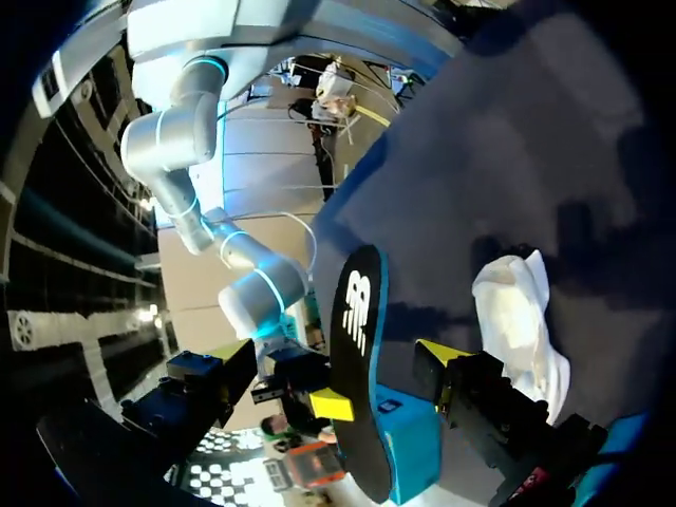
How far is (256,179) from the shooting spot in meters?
2.177

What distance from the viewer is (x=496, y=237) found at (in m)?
0.273

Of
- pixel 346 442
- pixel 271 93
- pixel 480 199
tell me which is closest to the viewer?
pixel 346 442

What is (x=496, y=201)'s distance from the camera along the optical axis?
0.863 feet

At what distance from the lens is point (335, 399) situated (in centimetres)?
15.6

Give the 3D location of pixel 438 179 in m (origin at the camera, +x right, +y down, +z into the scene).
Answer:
(0.187, -0.146, 0.359)

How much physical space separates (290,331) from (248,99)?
2.737m

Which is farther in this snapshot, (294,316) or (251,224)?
(251,224)

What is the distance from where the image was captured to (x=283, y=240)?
2211mm

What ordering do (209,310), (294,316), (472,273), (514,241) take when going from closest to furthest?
(514,241), (472,273), (294,316), (209,310)

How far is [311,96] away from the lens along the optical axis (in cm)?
223.6

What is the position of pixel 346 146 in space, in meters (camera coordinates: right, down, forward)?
(0.109, -1.139, 2.057)

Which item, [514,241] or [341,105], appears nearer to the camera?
[514,241]

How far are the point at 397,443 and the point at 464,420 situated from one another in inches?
16.64

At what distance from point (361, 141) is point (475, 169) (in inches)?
70.53

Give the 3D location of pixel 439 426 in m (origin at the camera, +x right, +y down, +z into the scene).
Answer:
(0.243, 0.391, 0.371)

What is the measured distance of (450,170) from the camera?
1.085 feet

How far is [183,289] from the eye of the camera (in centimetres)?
175.6

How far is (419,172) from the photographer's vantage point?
398 mm

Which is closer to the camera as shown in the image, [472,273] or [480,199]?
[480,199]

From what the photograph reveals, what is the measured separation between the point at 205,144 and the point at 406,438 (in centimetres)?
66.3

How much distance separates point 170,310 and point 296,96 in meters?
2.796

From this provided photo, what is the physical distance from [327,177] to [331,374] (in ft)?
8.303
